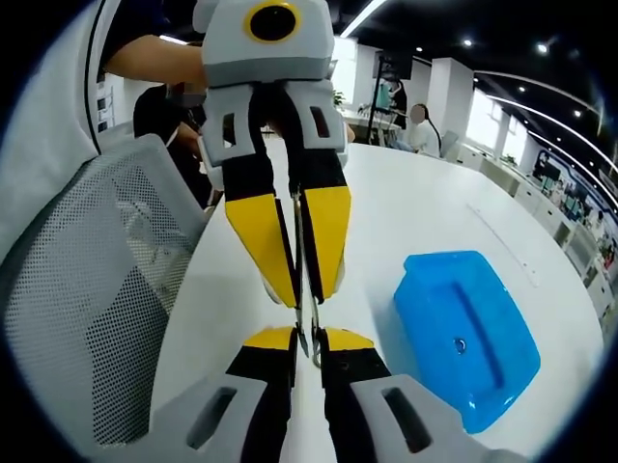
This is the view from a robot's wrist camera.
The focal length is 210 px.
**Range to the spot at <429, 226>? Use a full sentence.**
The spot at <429, 226> appears at a camera distance of 31.3 centimeters.

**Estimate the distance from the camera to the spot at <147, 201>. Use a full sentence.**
The depth of the spot at <147, 201> is 19.6 centimeters.

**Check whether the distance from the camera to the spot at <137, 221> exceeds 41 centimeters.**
No

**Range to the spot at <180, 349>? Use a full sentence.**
Relative to the camera, the spot at <180, 349> sits at a depth of 13.1 centimeters.

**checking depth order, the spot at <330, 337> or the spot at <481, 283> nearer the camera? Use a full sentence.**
Checking the spot at <330, 337> against the spot at <481, 283>, the one with less depth is the spot at <330, 337>.

